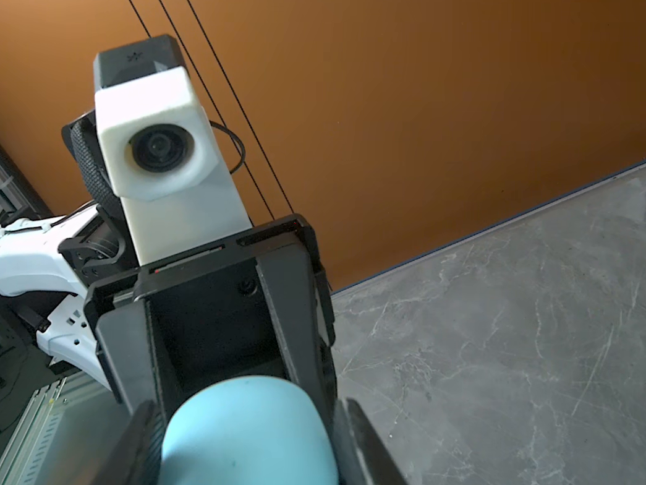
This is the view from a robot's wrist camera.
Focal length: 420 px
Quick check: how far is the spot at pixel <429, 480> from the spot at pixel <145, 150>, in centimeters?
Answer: About 47.6 cm.
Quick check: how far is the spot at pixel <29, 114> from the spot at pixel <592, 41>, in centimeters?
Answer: About 84.1 cm.
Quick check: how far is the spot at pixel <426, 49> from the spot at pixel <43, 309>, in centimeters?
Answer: About 59.3 cm.
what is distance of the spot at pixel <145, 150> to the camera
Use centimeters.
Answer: About 12.7 cm.
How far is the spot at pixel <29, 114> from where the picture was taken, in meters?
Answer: About 0.554 m.
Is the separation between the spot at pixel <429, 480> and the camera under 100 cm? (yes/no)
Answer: Yes.
